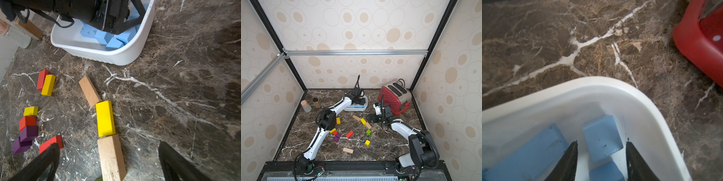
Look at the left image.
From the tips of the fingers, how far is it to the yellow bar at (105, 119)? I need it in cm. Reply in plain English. Approximately 9.8 cm.
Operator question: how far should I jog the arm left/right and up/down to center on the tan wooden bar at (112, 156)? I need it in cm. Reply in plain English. Jog 0.4 cm to the right and 6.8 cm down.
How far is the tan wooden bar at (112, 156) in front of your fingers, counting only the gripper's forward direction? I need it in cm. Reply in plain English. Around 3.5 cm forward.
